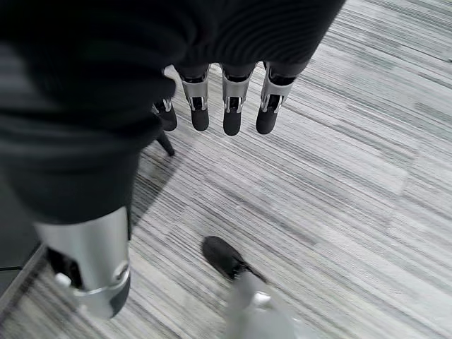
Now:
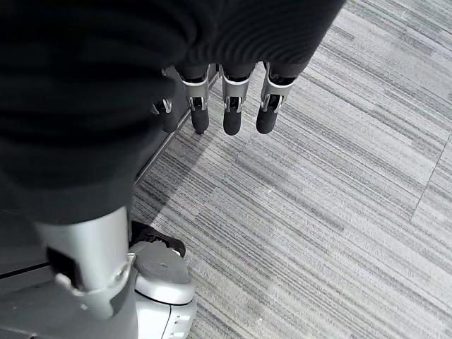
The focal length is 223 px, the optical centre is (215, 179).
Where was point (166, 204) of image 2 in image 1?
[137, 224]
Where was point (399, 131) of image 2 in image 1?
[365, 142]
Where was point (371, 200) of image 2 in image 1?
[342, 213]
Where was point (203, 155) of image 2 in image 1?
[174, 175]
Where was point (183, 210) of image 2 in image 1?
[154, 229]
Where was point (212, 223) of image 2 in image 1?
[182, 241]
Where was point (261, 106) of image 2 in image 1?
on the gripper
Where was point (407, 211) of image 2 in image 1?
[381, 222]
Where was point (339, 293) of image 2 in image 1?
[315, 313]
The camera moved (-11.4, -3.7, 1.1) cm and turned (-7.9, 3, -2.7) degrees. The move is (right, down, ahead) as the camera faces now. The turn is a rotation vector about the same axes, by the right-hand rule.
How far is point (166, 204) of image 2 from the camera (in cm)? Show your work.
Match in image 1: (137, 224)
Lens distortion: small
Corrected for the turn = (137, 224) rotated by (7.9, -3, 2.7) degrees = (124, 189)
Parallax in x = 124 - 166 = -42 px
Pixels from centre = 124 - 215 = -91 px
Depth = (focal length * move right - pixels from centre * move ahead) / parallax = (223 * (-11.4) - (-91) * 1.1) / (-42) = (-2542.2 - (-100.1)) / (-42) = -2442.1 / (-42) = 58.1 cm
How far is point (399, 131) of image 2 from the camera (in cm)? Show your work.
Match in image 1: (365, 142)
Lens distortion: small
Corrected for the turn = (365, 142) rotated by (7.9, -3, 2.7) degrees = (355, 118)
Parallax in x = 355 - 399 = -44 px
Pixels from centre = 355 - 215 = 140 px
Depth = (focal length * move right - pixels from centre * move ahead) / parallax = (223 * (-11.4) - 140 * 1.1) / (-44) = (-2542.2 - 154) / (-44) = -2696.2 / (-44) = 61.3 cm
